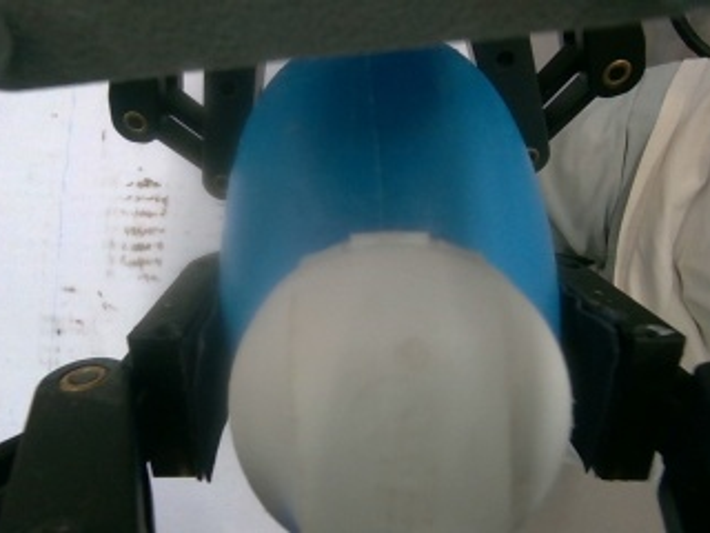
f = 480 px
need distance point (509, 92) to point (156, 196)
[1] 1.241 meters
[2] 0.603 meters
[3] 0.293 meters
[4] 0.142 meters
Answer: [3] 0.293 meters
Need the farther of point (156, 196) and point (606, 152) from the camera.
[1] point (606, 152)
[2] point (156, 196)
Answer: [1] point (606, 152)
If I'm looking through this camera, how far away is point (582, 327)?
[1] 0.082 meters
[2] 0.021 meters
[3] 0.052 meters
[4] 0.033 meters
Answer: [1] 0.082 meters
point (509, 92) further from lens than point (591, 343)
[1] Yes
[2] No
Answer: [1] Yes
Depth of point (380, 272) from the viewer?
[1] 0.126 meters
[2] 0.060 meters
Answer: [2] 0.060 meters
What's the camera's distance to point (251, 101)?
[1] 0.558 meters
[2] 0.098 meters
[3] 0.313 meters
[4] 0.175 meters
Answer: [2] 0.098 meters
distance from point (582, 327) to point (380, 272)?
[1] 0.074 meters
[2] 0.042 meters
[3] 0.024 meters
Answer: [2] 0.042 meters
